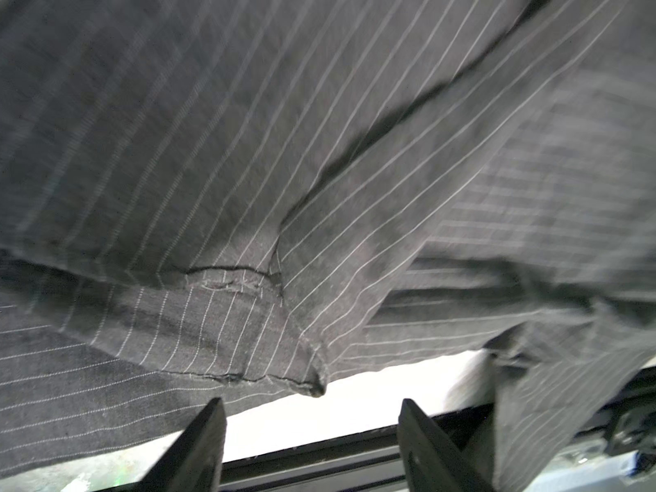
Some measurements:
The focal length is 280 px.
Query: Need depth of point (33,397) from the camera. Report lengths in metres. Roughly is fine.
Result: 0.13 metres
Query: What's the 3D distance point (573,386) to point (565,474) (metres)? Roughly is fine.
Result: 0.14 metres
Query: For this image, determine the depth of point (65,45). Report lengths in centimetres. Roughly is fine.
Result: 11 centimetres
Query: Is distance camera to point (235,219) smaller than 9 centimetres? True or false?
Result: false
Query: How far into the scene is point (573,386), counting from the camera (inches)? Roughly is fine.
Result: 11 inches
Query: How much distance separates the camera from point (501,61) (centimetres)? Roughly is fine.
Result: 17 centimetres
